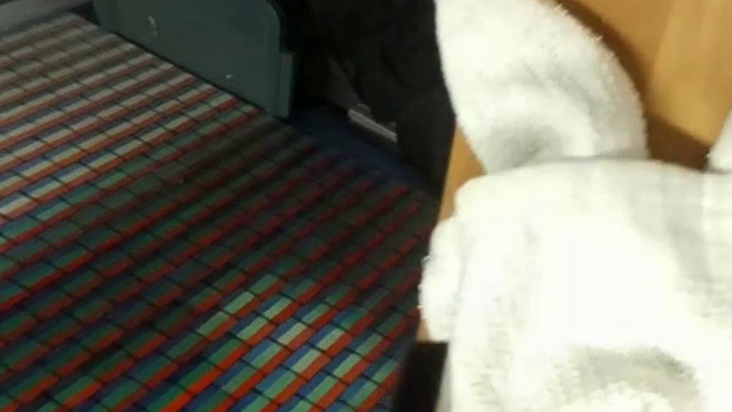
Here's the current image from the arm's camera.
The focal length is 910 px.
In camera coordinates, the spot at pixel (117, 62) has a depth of 1499mm.
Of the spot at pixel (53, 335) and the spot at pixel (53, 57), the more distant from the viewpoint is the spot at pixel (53, 57).
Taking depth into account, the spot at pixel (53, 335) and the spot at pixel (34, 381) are 65mm apart.
